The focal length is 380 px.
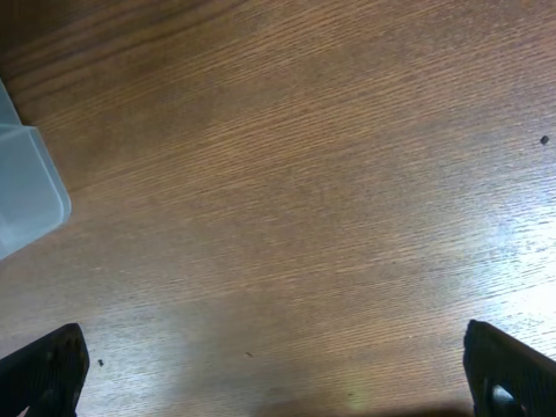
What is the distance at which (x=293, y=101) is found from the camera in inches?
9.22

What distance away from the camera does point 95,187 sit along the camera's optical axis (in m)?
0.271

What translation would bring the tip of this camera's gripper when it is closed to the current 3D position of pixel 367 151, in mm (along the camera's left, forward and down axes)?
(-59, 140, -70)

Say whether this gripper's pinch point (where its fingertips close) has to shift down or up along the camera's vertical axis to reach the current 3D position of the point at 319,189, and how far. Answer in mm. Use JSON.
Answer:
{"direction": "up", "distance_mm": 47}

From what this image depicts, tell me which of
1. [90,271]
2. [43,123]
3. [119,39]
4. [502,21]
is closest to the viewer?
[502,21]

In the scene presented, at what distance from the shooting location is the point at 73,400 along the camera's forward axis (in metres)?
0.089

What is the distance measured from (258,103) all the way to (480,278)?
181 mm

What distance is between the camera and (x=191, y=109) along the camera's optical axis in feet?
0.805

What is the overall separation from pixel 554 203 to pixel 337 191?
12.7 cm

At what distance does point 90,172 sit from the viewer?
26.8 centimetres

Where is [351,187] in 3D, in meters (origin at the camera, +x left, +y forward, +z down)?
(-0.047, 0.242, -0.014)

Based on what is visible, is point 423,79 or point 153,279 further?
point 153,279

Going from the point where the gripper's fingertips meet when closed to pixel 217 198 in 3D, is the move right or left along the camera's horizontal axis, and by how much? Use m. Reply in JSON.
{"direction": "left", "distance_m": 0.039}

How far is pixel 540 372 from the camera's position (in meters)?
0.070

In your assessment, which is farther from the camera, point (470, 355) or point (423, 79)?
point (423, 79)

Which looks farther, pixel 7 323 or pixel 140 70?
pixel 7 323

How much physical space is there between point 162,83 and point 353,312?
0.662ft

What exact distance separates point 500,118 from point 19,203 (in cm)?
34.0

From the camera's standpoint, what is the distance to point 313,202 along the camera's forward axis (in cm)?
24.9

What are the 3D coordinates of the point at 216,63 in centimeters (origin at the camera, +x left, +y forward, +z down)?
(3.9, 23.5, -9.2)

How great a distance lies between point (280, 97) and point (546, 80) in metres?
0.149

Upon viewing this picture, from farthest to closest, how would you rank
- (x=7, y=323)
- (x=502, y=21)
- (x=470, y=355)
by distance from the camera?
(x=7, y=323)
(x=502, y=21)
(x=470, y=355)

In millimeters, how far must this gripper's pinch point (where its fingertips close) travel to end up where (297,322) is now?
185

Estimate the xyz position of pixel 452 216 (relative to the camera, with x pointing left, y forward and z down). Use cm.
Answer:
(-10.9, 23.7, 0.5)

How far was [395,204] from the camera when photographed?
0.790 feet

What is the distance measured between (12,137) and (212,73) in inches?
6.40

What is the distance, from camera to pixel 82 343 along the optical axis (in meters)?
0.095
